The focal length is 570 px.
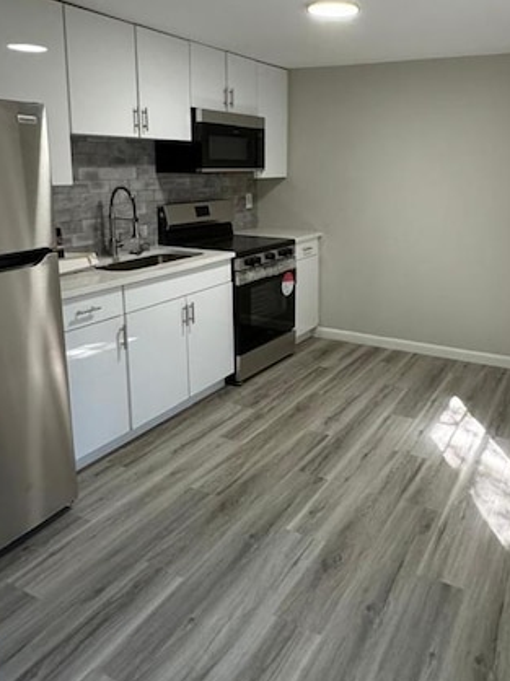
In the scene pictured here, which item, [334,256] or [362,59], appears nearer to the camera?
[362,59]

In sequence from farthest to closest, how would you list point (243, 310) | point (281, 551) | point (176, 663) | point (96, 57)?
1. point (243, 310)
2. point (96, 57)
3. point (281, 551)
4. point (176, 663)

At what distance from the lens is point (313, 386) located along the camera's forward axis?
4.02 metres

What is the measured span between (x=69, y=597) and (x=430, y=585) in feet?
4.37

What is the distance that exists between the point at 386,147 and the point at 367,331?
1559mm

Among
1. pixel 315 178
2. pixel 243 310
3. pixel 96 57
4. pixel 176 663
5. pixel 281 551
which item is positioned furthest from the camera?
pixel 315 178

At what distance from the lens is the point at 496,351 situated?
426cm

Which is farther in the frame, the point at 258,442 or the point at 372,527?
the point at 258,442

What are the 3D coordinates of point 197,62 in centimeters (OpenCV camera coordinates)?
(-37, -187, 363)

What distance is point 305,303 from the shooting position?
4.79 metres

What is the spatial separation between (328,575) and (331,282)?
117 inches

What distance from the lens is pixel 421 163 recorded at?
165 inches

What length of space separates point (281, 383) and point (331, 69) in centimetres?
256

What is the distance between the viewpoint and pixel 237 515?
269cm

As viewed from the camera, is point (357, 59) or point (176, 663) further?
point (357, 59)

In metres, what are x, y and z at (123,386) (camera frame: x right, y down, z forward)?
(-0.67, 0.21, 3.14)

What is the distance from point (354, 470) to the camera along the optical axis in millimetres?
2993

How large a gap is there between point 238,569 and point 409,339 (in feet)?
9.17

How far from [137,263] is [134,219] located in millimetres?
378

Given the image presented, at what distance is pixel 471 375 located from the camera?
412 centimetres

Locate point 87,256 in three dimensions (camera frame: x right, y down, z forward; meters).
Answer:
(-0.97, -0.52, 3.44)

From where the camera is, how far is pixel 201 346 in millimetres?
3653

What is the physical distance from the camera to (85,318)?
9.27ft
